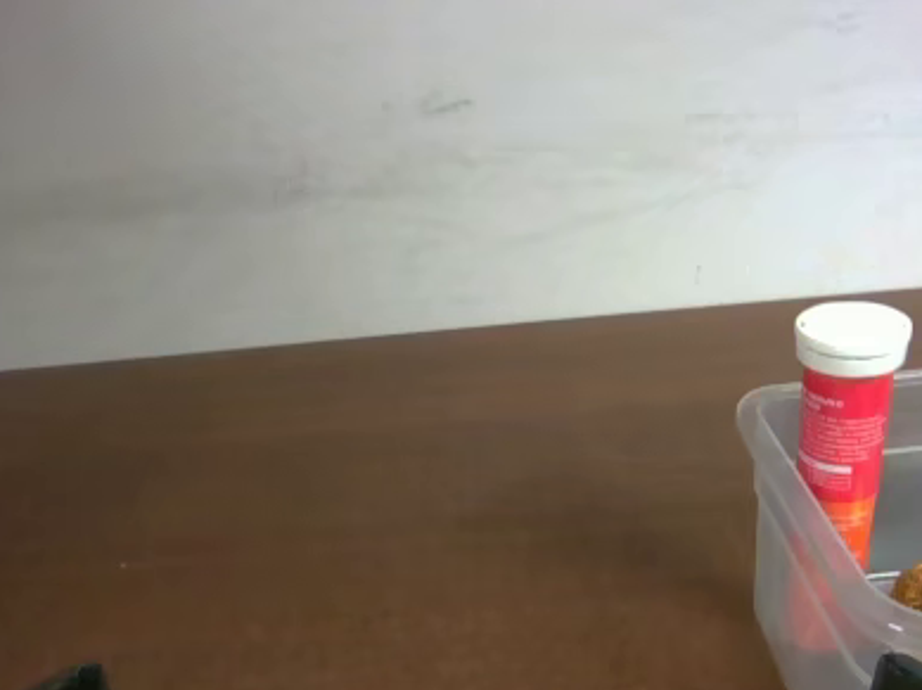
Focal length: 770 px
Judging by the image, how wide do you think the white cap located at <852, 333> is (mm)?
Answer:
33 mm
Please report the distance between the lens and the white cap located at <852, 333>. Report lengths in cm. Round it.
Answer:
24 cm
